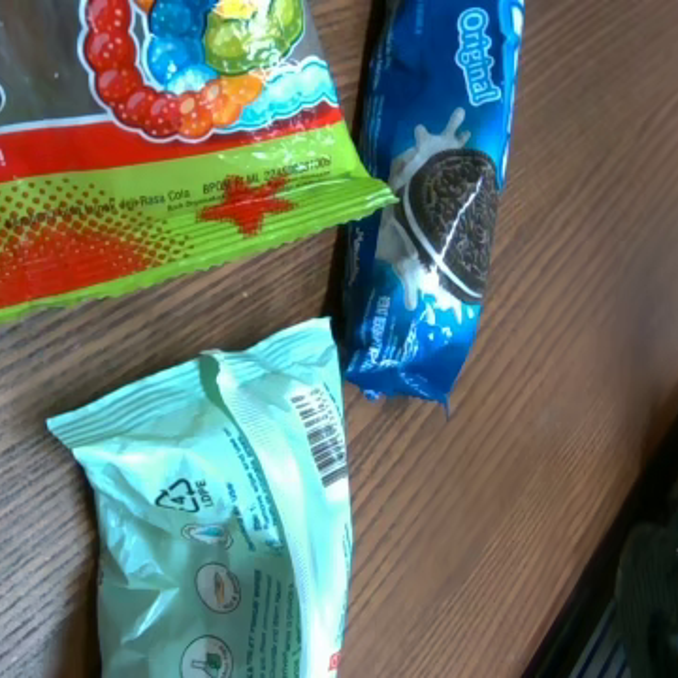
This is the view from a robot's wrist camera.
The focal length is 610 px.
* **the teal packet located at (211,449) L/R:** left
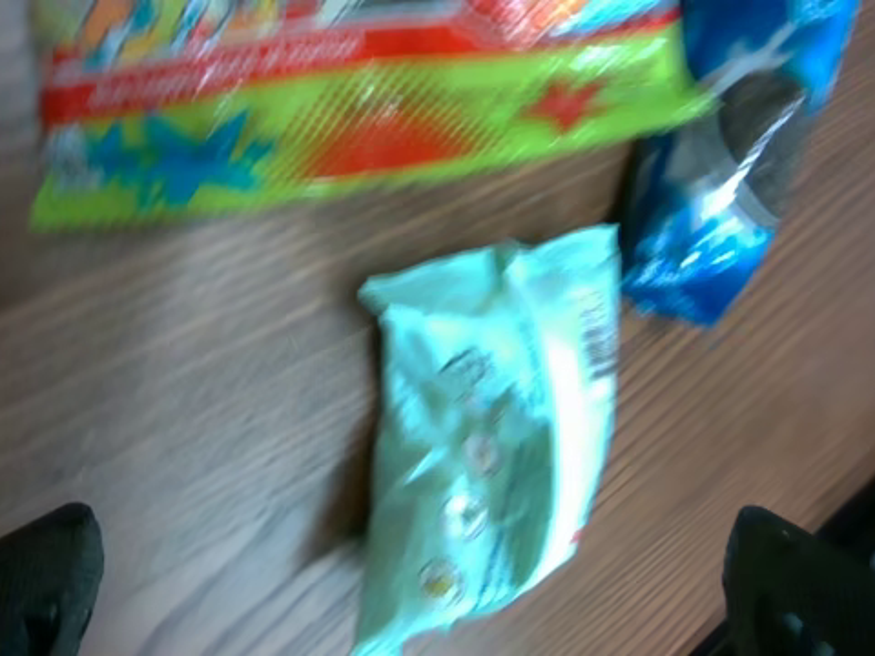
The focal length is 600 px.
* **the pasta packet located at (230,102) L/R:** left
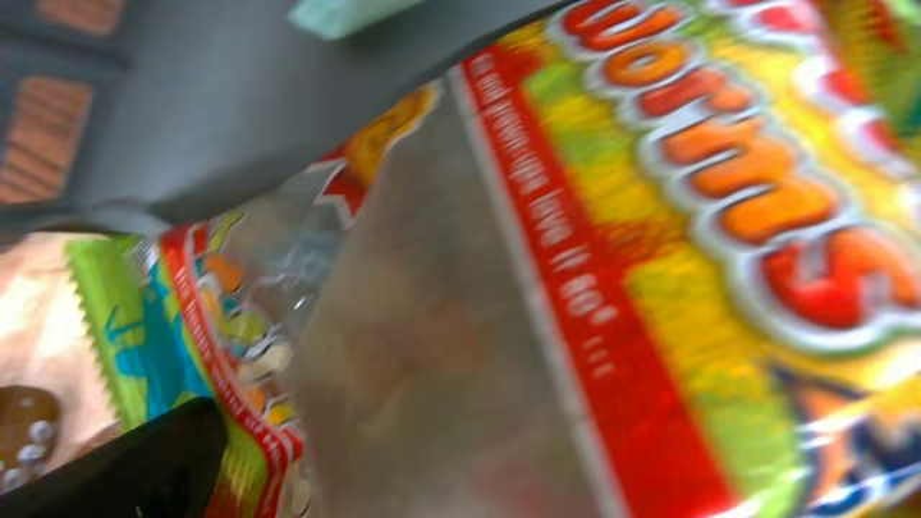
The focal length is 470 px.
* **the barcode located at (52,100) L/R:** left
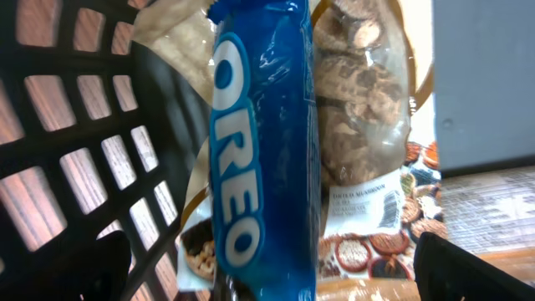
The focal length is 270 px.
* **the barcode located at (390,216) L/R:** right
